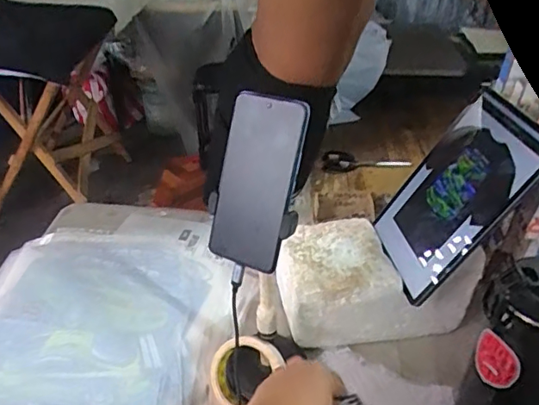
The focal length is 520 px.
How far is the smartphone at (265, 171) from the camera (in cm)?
50.2
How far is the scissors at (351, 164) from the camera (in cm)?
111.8
